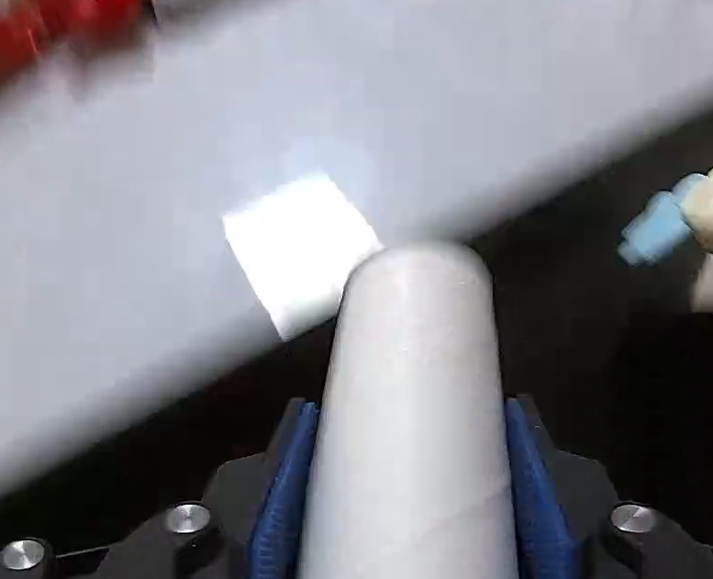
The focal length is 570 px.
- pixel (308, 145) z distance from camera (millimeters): 239
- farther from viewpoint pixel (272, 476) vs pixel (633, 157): pixel (633, 157)
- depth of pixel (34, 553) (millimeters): 70
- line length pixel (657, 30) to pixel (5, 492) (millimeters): 413
